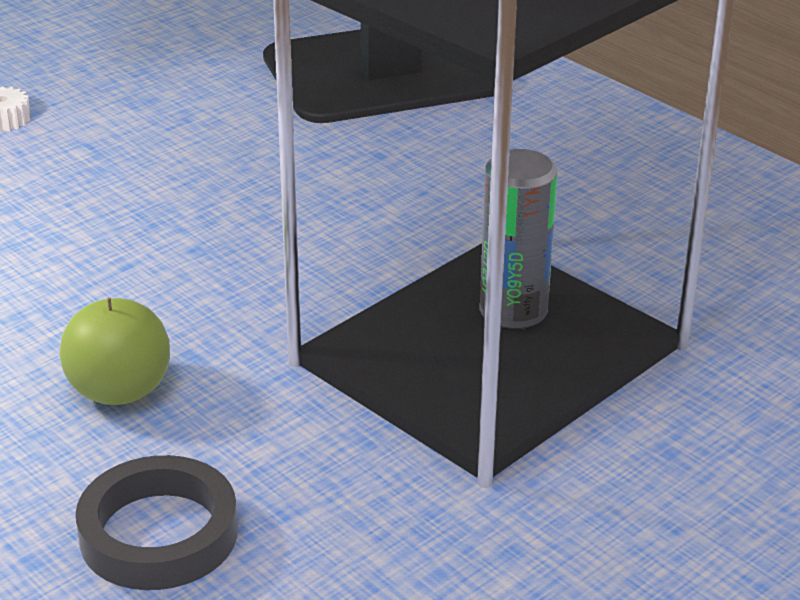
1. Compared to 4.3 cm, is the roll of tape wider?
Yep
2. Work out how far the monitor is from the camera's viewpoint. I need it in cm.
159 cm
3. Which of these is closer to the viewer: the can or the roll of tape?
The roll of tape
